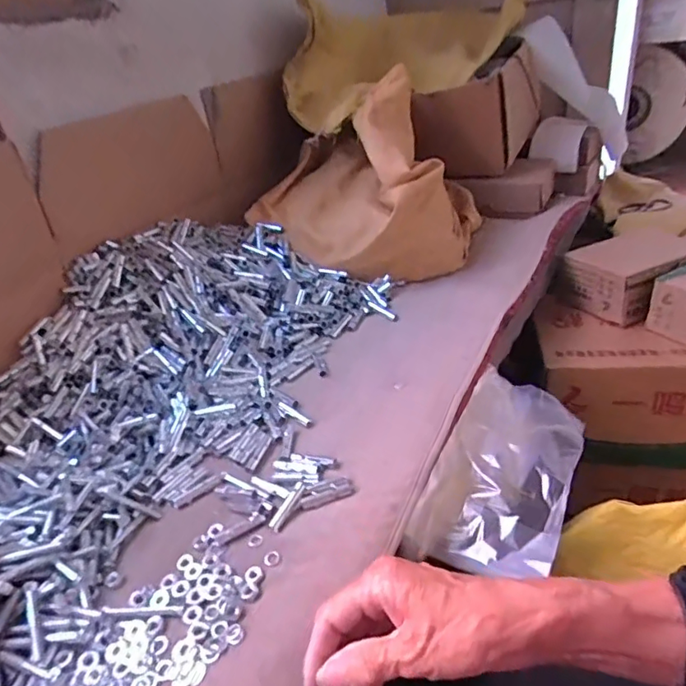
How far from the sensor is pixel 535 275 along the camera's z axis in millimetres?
753

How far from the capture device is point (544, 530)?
443 mm

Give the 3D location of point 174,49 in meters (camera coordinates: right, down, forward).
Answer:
(-0.322, -0.561, 0.989)

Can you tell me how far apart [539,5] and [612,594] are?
1.11 meters

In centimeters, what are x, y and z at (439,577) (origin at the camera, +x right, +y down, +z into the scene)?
(5.4, 13.0, 28.7)

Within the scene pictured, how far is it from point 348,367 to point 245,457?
16.9cm

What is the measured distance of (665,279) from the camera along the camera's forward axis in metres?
0.68

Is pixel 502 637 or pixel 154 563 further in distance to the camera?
pixel 154 563

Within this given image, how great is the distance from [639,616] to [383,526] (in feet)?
0.66

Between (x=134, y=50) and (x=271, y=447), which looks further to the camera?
(x=134, y=50)

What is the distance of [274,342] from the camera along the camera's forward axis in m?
0.64

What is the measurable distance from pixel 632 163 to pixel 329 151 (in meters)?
1.70

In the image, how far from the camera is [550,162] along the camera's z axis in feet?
2.92

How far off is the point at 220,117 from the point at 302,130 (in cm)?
13.4

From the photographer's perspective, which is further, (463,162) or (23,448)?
(463,162)

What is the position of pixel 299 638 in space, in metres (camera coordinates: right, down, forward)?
(-0.029, 0.202, 0.353)

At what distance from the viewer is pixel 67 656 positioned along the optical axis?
1.180 ft

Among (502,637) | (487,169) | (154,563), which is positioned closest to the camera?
(502,637)

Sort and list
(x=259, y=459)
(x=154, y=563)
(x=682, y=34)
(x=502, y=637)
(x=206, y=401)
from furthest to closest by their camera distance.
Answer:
(x=682, y=34) > (x=206, y=401) > (x=259, y=459) > (x=154, y=563) > (x=502, y=637)

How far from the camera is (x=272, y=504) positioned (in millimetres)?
451

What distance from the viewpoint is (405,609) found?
0.927ft

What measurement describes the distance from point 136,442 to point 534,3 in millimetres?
1063

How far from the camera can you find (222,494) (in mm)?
466
